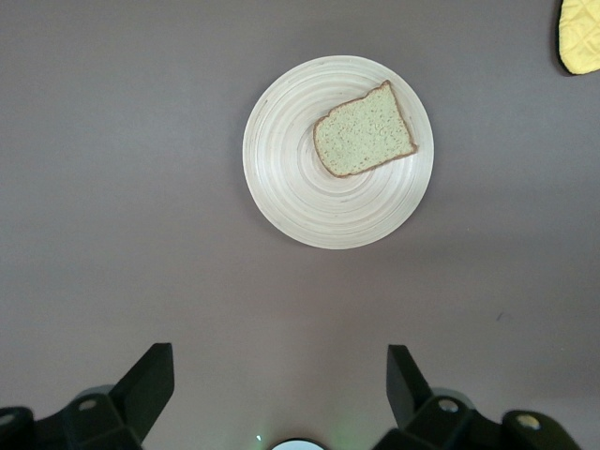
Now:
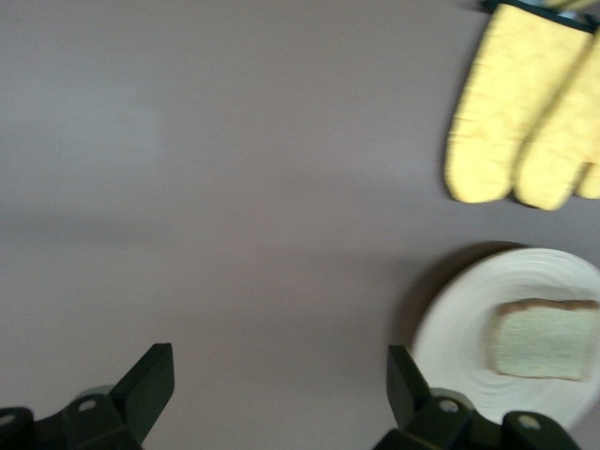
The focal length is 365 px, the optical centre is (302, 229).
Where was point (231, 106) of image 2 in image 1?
[387, 42]
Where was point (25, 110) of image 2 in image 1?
[262, 75]
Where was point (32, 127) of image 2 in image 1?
[266, 85]
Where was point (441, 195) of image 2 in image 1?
[556, 74]
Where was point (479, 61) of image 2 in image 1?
out of view
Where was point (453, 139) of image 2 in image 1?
[561, 25]
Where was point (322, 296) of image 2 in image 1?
[471, 171]
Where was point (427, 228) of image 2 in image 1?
[548, 103]
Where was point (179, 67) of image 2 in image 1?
[350, 23]
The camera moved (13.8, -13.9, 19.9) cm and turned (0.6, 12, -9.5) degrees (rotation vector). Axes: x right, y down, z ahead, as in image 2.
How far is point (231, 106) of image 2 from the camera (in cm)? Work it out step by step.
Same point in image 1: (387, 42)
Lens distortion: small
Corrected for the turn = (387, 42) rotated by (-0.6, -12, 9.5) degrees = (337, 63)
Parallax in x = 337 − 231 = 106 px
Pixels from centre = 337 − 302 = 35 px
Depth = (focal length × move right − pixels from centre × move ahead) ÷ parallax = (365 × 13.8 − 35 × 19.9) ÷ 106 = (5037 − 696.5) ÷ 106 = 4340.5 ÷ 106 = 40.9 cm
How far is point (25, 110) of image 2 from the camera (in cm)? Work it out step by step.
Same point in image 1: (262, 75)
Lens distortion: small
Corrected for the turn = (262, 75) rotated by (-0.6, -12, 9.5) degrees = (210, 63)
Parallax in x = 210 − 25 = 185 px
Pixels from centre = 210 − 302 = -92 px
Depth = (focal length × move right − pixels from centre × move ahead) ÷ parallax = (365 × 13.8 − (-92) × 19.9) ÷ 185 = (5037 − (-1830.8)) ÷ 185 = 6867.8 ÷ 185 = 37.1 cm
